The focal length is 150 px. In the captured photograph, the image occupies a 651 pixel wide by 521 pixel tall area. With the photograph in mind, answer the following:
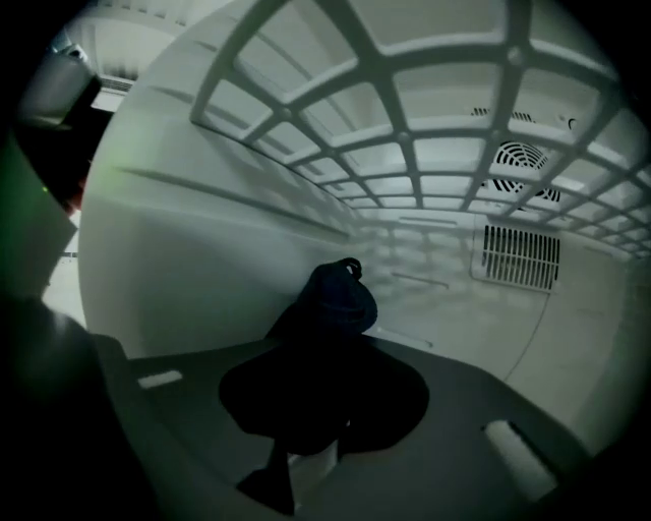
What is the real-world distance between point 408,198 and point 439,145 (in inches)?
3.65

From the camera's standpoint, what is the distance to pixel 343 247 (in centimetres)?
15.7

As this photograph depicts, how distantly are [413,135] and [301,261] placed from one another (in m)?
0.098

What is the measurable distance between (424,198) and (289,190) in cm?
10.4

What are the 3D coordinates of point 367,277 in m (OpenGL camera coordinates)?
(0.045, -0.022, -0.167)

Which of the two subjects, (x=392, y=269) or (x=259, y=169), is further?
(x=392, y=269)

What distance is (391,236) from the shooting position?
156 mm

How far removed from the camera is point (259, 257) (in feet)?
0.277

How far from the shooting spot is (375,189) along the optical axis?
110 millimetres

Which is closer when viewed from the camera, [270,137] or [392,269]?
[270,137]

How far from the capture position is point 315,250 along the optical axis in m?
0.122

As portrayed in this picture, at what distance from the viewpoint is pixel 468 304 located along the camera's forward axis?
0.109m

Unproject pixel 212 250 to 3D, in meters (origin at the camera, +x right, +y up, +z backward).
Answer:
(-0.055, 0.003, -0.063)

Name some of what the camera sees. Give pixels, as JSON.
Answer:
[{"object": "dark cloth", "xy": [336, 295]}]

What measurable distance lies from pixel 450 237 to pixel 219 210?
0.586 ft

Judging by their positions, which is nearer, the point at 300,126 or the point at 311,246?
the point at 300,126

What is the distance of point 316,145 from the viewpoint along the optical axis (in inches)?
2.52

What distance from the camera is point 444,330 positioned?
0.388 ft
